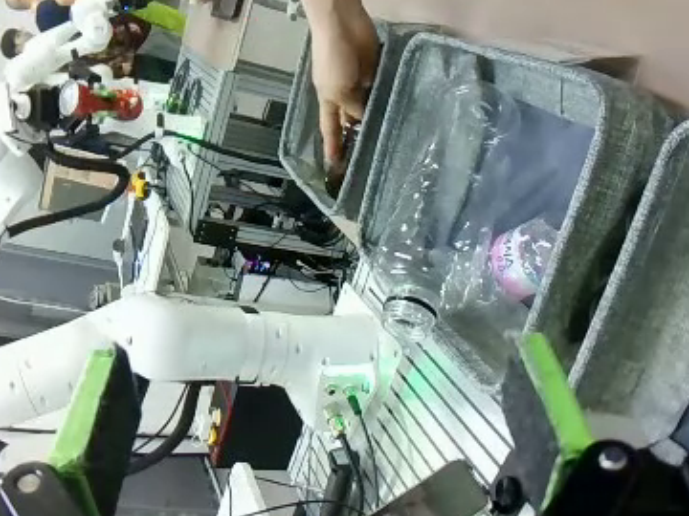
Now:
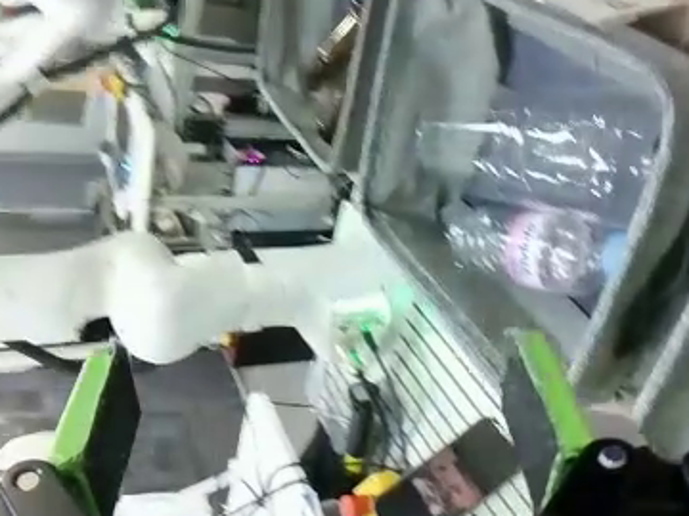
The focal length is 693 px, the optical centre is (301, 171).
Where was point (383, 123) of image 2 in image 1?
[385, 166]
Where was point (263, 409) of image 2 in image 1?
[243, 476]
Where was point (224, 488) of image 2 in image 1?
out of view
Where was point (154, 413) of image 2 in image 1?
out of view
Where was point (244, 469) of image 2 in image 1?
out of view
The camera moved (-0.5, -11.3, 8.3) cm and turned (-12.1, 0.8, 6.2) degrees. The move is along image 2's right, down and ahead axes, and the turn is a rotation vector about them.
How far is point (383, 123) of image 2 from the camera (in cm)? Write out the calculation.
Same point in image 1: (385, 166)
Lens distortion: small
Without the rotation = (385, 166) rotated by (12.1, -0.8, -6.2) degrees = (368, 9)
Disparity in y = 9 − 123 = -114 px
Pixels from centre = 9 − 171 = -162 px
Depth = (focal length × move down − pixels from centre × move ahead) / disparity = (693 × (-11.3) − (-162) × 8.3) / (-114) = (-7830.9 − (-1344.6)) / (-114) = -6486.3 / (-114) = 56.9 cm
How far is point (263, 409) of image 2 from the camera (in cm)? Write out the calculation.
Same point in image 1: (243, 476)
Lens distortion: too large to triangulate
Depth ≈ 116.1 cm
